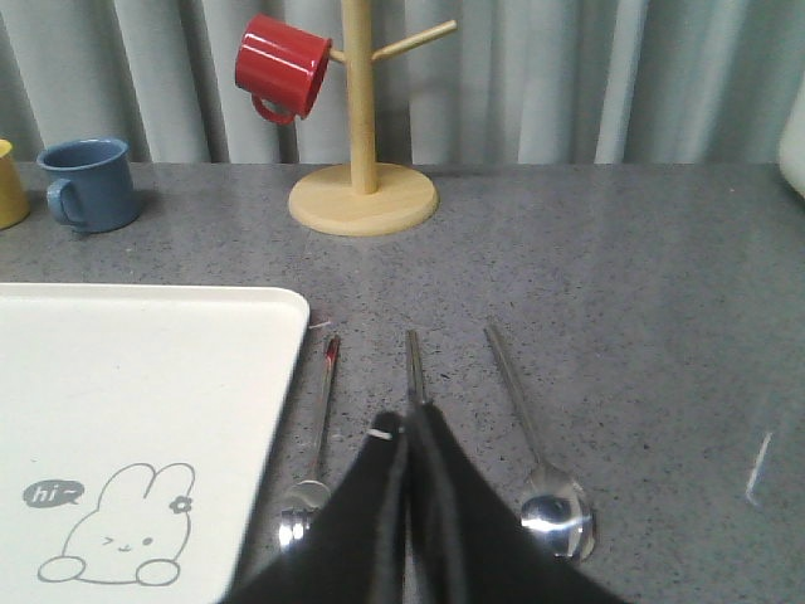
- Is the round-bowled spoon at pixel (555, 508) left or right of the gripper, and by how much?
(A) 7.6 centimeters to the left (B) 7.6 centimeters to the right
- (B) 7.6 centimeters to the right
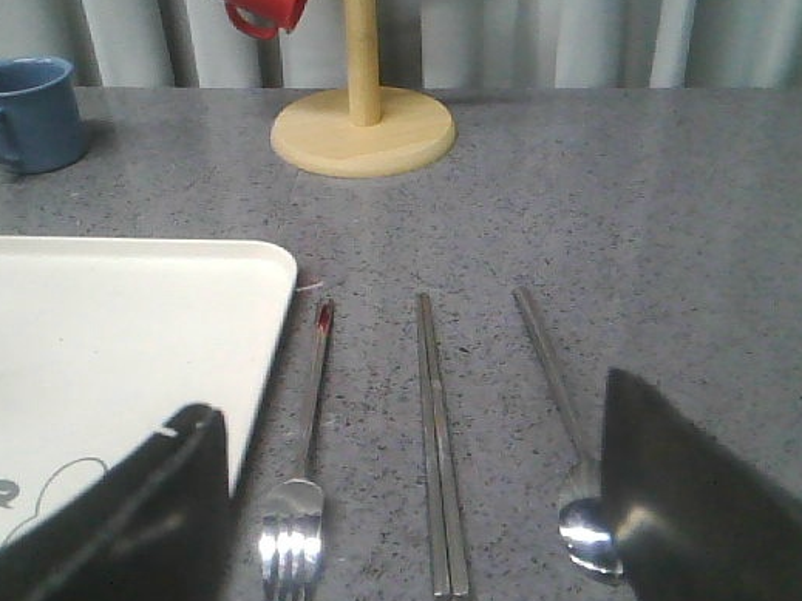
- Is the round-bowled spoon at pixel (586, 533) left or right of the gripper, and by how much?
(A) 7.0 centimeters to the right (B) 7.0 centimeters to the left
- (A) 7.0 centimeters to the right
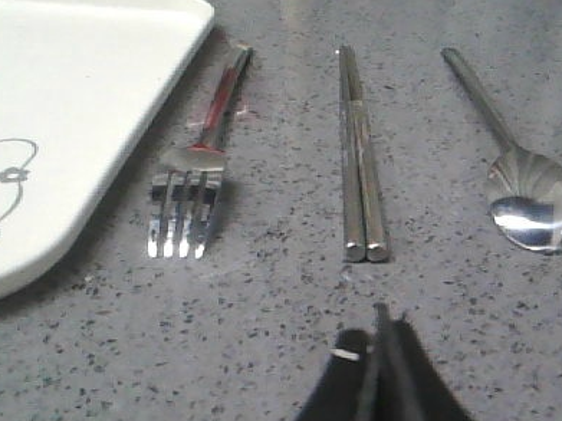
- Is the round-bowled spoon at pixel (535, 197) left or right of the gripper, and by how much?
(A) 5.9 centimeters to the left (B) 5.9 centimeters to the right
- (B) 5.9 centimeters to the right
